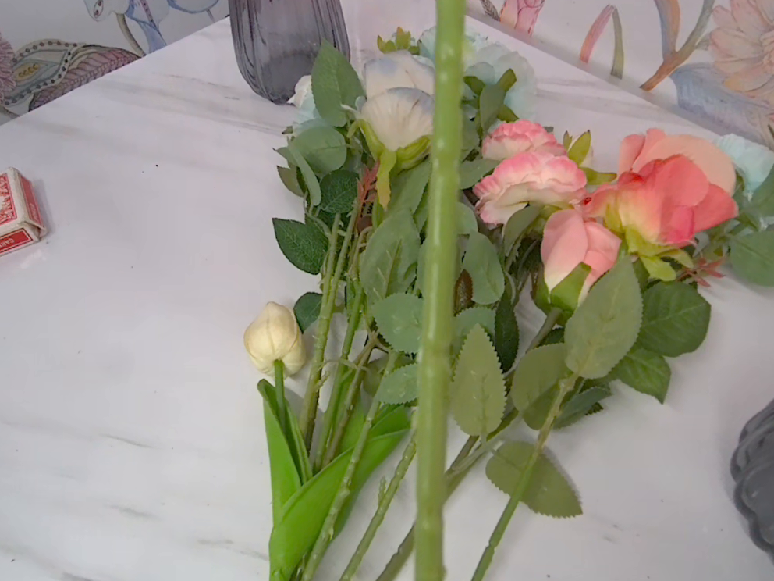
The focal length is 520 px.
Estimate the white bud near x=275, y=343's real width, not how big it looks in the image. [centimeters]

Best guess: 3 cm.

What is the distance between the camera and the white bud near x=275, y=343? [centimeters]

Its depth is about 31 cm.

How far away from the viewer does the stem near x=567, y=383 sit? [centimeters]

Roughly 26 cm.

